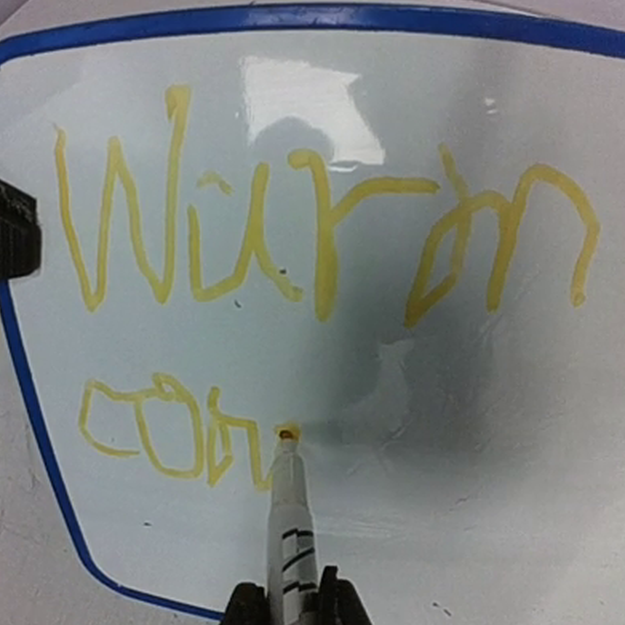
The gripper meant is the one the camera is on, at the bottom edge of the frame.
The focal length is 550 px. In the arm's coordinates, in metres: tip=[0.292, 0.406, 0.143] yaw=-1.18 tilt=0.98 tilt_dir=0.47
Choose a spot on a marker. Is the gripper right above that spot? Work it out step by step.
Marker: at (293, 544)
Going straight down, the gripper lands at: (340, 605)
Error right in the image ≈ -0.002 m
Error up in the image ≈ 0.012 m
Image right, in the arm's axes = (cos(yaw), sin(yaw)) = (cos(-1.18), sin(-1.18)) = (0.381, -0.925)
Image up, in the arm's axes = (-sin(yaw), cos(yaw)) = (0.925, 0.381)
Move = error right × image right + error up × image up = -0.002 × (0.381, -0.925) + 0.012 × (0.925, 0.381) = (0.010, 0.006) m
New position = tip + move = (0.292, 0.406) + (0.010, 0.006) = (0.302, 0.412) m
Distance to move = √(0.010² + 0.006²) = 0.012 m
Lined up (within 0.02 m)? 0.012 < 0.02, so yes
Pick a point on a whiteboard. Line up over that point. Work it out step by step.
Whiteboard: at (496, 251)
Going straight down, the gripper lands at: (340, 605)
Error right in the image ≈ 0.045 m
Error up in the image ≈ 0.069 m
Image right, in the arm's axes = (cos(yaw), sin(yaw)) = (cos(-1.18), sin(-1.18)) = (0.381, -0.925)
Image up, in the arm's axes = (-sin(yaw), cos(yaw)) = (0.925, 0.381)
Move = error right × image right + error up × image up = 0.045 × (0.381, -0.925) + 0.069 × (0.925, 0.381) = (0.081, -0.015) m
New position = tip + move = (0.292, 0.406) + (0.081, -0.015) = (0.373, 0.391) m
Distance to move = √(0.081² + (-0.015)²) = 0.082 m
Already lined up (within 0.02 m)? 0.082 ≥ 0.02, so no
